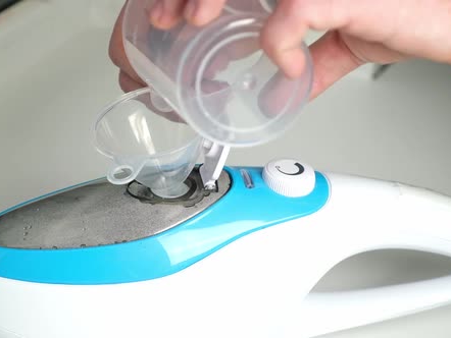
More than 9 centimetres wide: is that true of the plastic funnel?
no

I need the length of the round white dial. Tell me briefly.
Around 3.3 centimetres long.

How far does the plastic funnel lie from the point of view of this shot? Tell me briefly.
That's 67.8 centimetres.

